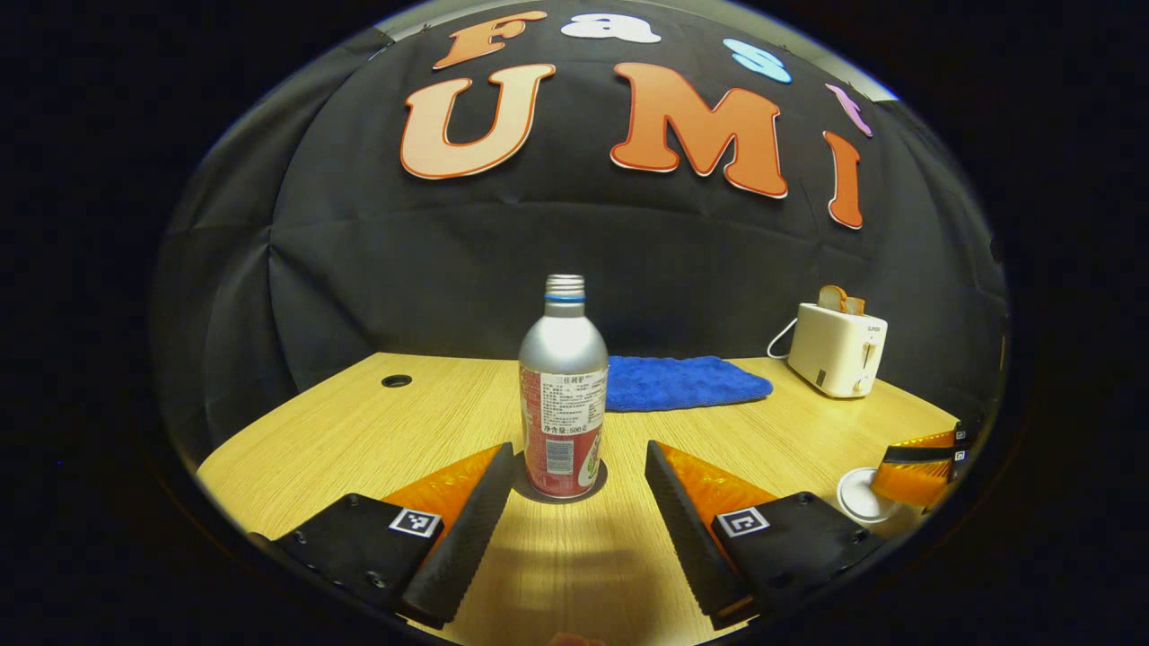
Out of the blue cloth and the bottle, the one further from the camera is the blue cloth.
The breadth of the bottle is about 6.1 cm.
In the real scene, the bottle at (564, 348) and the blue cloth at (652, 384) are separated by 30.1 cm, point to point.
